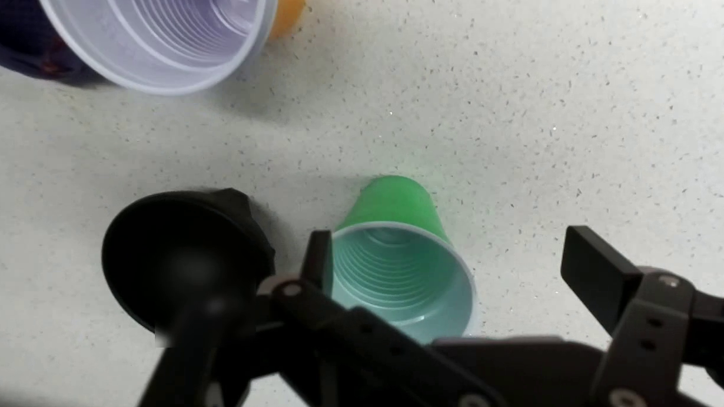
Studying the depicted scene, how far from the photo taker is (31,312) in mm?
423

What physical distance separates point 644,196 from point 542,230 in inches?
2.85

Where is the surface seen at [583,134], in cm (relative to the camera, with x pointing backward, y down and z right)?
(-29.7, -4.7, 15.2)

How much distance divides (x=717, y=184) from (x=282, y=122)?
1.017 feet

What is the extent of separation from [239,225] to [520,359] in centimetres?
22.5

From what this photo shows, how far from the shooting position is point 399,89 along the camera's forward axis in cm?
30.0

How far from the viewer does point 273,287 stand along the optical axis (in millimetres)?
117

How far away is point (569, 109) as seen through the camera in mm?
291

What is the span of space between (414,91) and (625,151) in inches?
5.98

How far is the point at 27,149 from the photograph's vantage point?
1.167 feet

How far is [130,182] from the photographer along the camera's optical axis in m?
0.354

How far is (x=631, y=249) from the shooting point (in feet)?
1.060

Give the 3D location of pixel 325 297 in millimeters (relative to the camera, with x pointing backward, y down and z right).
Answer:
(-113, 25, -9)

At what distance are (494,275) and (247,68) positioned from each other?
0.245 meters

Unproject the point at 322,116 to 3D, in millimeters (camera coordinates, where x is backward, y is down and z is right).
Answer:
(-314, -63, -29)

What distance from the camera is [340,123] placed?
314 mm

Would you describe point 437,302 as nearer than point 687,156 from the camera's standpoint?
Yes

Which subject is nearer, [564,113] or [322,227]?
[564,113]

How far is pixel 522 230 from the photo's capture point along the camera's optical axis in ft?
1.076

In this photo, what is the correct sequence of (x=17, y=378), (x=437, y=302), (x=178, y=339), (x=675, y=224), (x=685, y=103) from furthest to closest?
(x=17, y=378), (x=675, y=224), (x=685, y=103), (x=437, y=302), (x=178, y=339)

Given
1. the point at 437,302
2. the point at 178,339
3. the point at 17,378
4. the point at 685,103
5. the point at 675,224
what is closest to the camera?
the point at 178,339

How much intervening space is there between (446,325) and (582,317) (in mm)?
175
